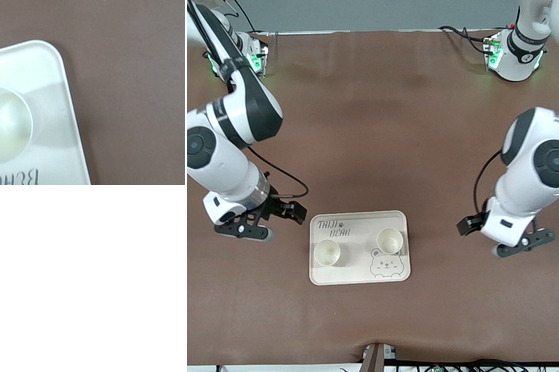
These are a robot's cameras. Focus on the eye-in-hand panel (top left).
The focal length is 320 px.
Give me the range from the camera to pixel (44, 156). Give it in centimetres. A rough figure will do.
About 38 centimeters.

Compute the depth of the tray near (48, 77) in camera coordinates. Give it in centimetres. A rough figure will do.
About 38 centimeters.

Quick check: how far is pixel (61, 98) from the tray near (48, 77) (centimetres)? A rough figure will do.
About 3 centimeters.

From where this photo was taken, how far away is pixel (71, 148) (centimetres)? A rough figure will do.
About 37 centimeters.

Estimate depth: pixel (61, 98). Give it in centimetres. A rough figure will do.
About 37 centimeters.

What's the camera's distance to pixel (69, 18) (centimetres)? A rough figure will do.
About 38 centimeters.

